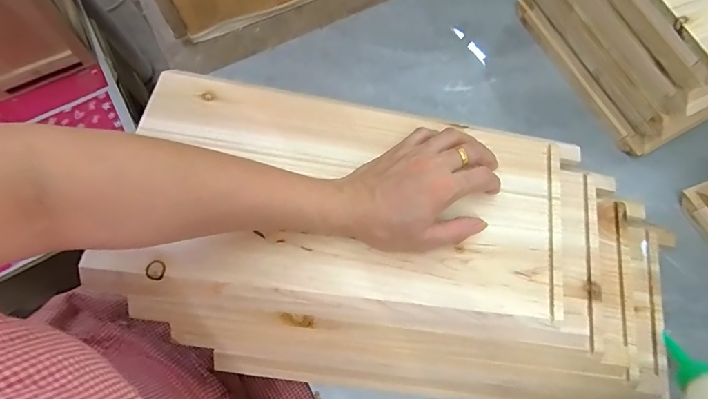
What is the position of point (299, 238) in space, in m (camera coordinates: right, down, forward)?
(-0.051, 0.037, 0.374)

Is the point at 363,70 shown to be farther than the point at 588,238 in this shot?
Yes

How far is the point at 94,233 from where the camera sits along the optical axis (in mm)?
253

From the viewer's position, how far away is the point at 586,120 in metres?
0.486

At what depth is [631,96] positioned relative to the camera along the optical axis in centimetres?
43.2

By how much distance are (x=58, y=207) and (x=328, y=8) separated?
45.8 cm

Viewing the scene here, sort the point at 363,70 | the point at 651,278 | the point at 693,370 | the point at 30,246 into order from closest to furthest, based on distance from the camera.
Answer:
the point at 30,246 → the point at 693,370 → the point at 651,278 → the point at 363,70

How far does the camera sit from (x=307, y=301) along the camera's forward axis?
0.357 metres

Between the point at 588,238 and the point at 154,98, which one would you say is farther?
the point at 154,98

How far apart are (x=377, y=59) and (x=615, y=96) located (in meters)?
0.281

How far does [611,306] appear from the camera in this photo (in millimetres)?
375

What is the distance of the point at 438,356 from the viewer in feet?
1.210

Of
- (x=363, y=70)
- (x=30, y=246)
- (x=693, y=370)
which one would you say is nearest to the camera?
(x=30, y=246)

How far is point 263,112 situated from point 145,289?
0.206m

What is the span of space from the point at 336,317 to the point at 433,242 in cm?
11.0

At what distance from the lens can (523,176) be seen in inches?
15.45

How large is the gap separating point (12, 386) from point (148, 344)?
294 millimetres

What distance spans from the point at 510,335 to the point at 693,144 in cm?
34.4

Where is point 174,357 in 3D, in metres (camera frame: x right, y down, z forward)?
(-0.211, 0.187, 0.470)

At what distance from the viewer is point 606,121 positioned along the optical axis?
48.2 cm

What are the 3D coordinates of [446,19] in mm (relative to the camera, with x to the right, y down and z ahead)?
(123, -240, 533)

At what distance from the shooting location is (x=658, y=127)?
0.426 m

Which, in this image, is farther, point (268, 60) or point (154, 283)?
point (268, 60)
